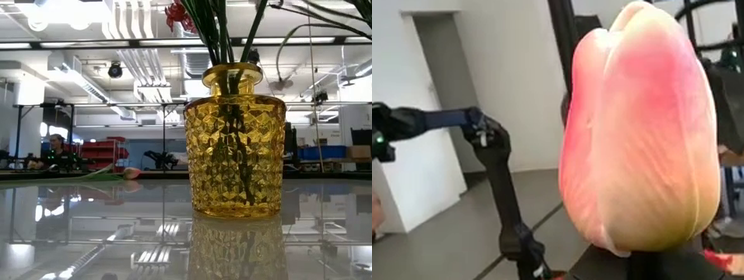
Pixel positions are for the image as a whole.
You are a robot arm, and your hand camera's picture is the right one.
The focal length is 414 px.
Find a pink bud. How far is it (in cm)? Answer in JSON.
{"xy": [640, 128], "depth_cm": 7.5}
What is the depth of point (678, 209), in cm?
7.8
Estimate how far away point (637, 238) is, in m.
0.08
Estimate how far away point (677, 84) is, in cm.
7.6
